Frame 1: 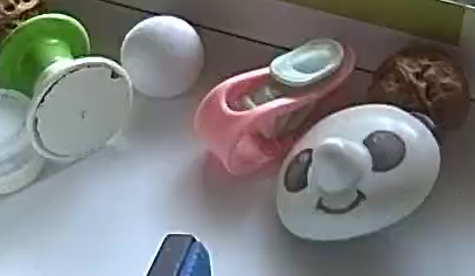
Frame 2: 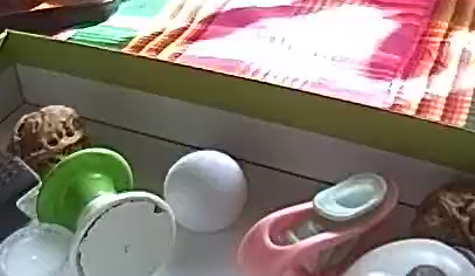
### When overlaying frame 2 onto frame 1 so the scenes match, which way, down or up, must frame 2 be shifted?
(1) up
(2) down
1

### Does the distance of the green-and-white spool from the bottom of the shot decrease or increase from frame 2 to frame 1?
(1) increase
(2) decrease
1

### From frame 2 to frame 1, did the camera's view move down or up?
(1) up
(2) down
2

